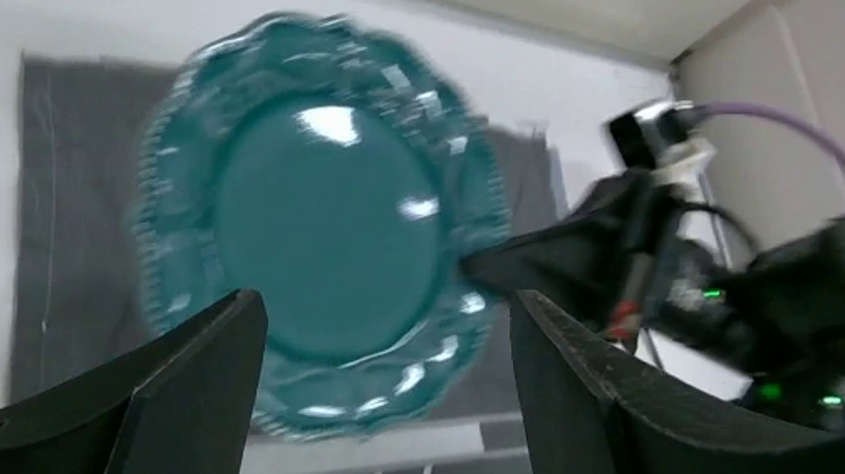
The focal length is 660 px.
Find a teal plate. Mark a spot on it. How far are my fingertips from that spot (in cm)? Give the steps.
Where the fingertips would meet: at (383, 302), depth ≈ 14.9 cm
Teal plate: at (321, 175), depth ≈ 32.9 cm
Forward = object depth − fingertip depth = 32.9 − 14.9 = 18.0 cm
Right of the fingertips ≈ -3.8 cm
Down from the fingertips ≈ -4.4 cm
Distance = √(forward² + right² + down²) = √(18.0² + (-3.8)² + (-4.4)²) = 18.9 cm
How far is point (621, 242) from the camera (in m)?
0.366
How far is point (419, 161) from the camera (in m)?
0.360
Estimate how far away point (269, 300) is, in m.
0.306
